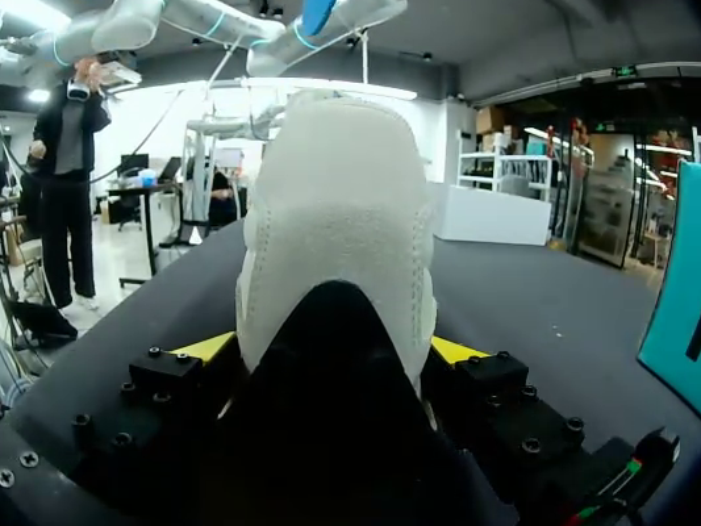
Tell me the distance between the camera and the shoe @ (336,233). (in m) 0.07m
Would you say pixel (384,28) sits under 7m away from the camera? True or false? True
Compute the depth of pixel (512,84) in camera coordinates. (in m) 3.24m
